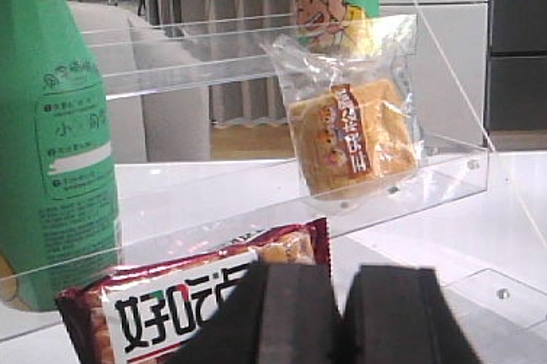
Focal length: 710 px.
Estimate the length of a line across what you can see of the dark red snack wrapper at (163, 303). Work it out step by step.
True span ≈ 14.1 cm
Edges: (76, 352), (313, 220)
Span in pixels = sqrt((313 - 76)^2 + (352 - 220)^2) = 271 px
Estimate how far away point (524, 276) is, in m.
0.606
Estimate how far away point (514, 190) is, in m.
0.806
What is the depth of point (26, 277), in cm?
34.2
